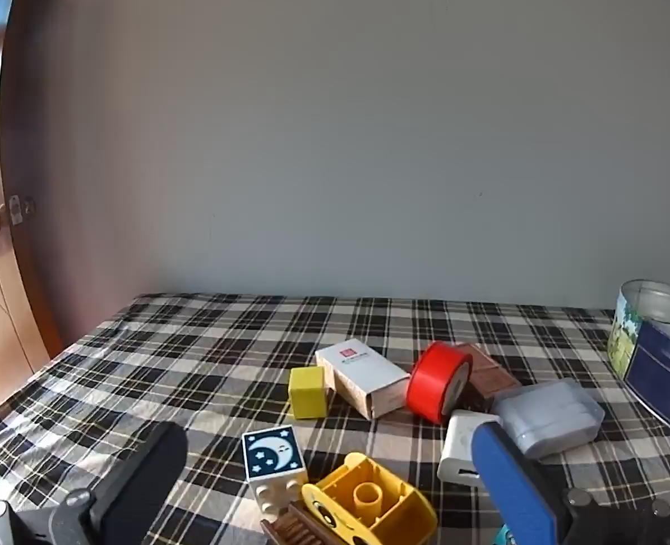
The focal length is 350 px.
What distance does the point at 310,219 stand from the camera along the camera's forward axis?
45.1cm

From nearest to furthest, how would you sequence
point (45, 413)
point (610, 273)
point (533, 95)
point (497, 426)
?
point (497, 426), point (45, 413), point (533, 95), point (610, 273)

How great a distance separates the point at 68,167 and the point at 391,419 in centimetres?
70.2

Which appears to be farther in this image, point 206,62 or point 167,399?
point 206,62

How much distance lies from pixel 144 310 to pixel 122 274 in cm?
15.1

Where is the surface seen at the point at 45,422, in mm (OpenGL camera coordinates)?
(-273, -126, -211)

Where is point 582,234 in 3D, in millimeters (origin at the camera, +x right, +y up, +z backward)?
(335, 66, -379)

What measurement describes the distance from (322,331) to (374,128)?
0.840 ft

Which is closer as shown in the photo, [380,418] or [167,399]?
[380,418]

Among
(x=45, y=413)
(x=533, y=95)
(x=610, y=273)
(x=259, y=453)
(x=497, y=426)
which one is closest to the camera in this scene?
(x=497, y=426)

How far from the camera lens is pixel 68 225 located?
537 mm

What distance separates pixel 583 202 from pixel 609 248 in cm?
7.8

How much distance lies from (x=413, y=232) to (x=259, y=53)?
324 millimetres

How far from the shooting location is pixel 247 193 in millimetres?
459

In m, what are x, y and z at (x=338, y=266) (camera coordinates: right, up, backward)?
(0.005, 0.008, -0.460)

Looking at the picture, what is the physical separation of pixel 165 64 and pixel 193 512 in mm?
571

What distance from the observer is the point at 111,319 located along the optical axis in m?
0.431

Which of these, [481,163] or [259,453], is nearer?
[259,453]

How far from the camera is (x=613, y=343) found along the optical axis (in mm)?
268

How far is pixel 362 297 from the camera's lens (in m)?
0.446

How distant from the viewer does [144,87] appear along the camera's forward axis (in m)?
0.434

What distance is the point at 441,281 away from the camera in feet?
1.435

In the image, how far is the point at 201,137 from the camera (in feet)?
1.466
